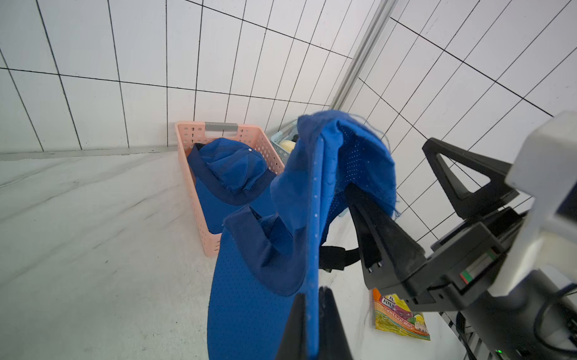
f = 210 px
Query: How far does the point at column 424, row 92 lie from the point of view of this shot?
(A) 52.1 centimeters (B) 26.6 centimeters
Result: (A)
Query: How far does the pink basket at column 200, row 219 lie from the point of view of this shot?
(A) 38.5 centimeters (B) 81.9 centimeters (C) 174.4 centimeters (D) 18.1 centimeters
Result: (A)
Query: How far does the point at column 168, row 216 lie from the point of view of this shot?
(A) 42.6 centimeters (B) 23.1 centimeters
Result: (A)
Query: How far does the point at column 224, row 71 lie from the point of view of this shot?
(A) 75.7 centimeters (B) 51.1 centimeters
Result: (B)
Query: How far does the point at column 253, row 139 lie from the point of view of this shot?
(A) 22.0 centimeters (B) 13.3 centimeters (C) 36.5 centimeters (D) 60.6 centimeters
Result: (D)
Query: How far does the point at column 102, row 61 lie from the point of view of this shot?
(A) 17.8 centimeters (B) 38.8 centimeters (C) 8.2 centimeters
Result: (B)
